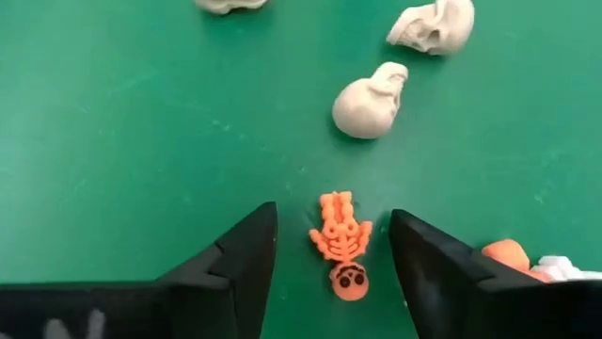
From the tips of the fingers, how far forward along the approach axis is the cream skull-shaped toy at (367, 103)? 1.4cm
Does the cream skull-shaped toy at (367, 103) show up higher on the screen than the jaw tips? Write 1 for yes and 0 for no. 1
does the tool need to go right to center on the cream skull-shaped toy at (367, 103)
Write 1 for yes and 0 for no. 1
